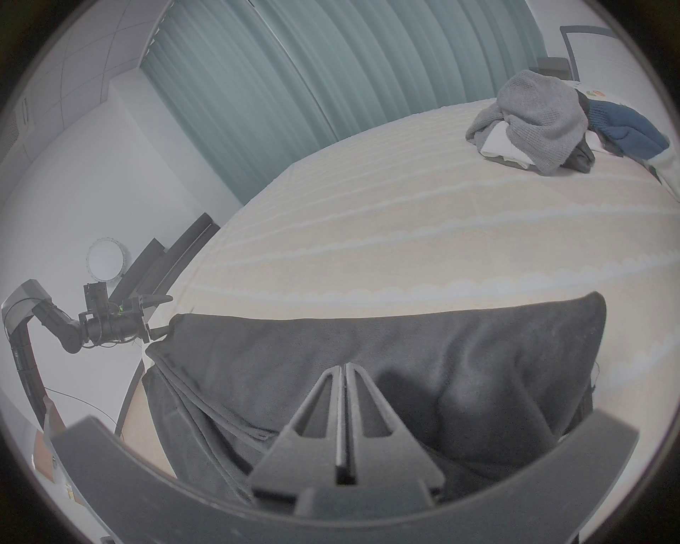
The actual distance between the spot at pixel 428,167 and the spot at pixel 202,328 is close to 0.479 m.
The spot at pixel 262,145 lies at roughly 1.560 m from the camera.
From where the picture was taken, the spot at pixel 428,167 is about 0.270 m away.
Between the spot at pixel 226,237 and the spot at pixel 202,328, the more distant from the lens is the spot at pixel 226,237.
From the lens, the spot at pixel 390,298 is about 0.150 m away.
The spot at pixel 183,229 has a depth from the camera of 1.713 m.
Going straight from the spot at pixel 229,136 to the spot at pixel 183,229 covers 1.175 m.
